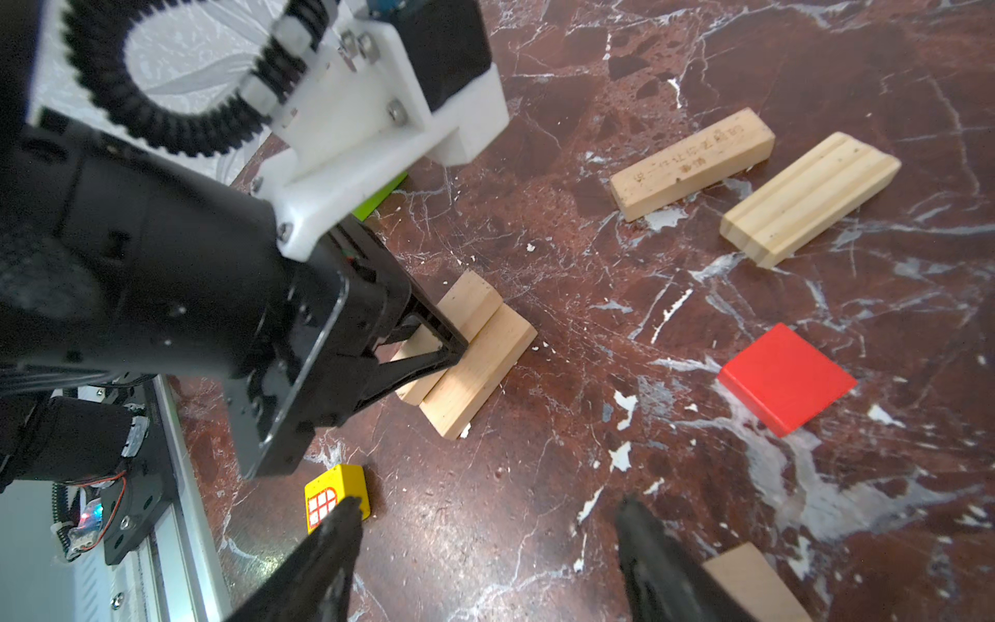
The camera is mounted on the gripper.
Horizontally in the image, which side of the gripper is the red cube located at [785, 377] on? right
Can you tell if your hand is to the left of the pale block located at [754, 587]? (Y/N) Y
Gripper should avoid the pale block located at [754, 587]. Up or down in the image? up
